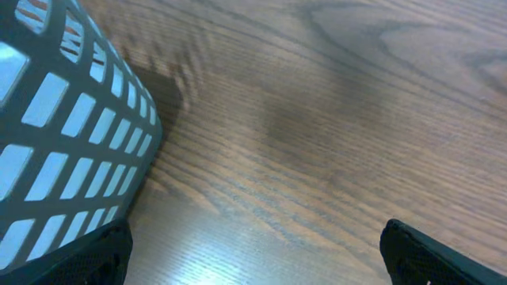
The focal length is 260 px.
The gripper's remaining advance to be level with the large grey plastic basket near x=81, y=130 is 6.1 cm.
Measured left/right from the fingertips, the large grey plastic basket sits 9.6 cm left.
